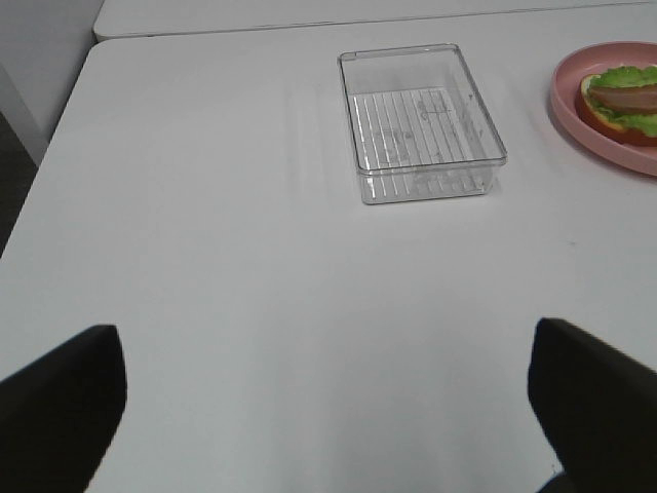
Pixel (512,191) and pixel (211,331): which one is nearer to the camera? Answer: pixel (211,331)
distance camera pixel (388,187) Answer: approximately 46.6 cm
Which would the camera see as farther away: pixel (101,247) or pixel (292,404)? Answer: pixel (101,247)
Measure how far pixel (292,404) and pixel (606,281) are from each other. Answer: approximately 27.2 cm
Compute the depth of pixel (614,23) in camera coordinates. Answer: approximately 66.8 cm
Calculate the distance from pixel (614,23) to pixel (512,191). Answer: approximately 35.4 cm
camera to pixel (606,281) distance pls Answer: approximately 41.9 cm
How far do you reckon pixel (211,331) is from pixel (101,247)? Answer: approximately 14.1 cm
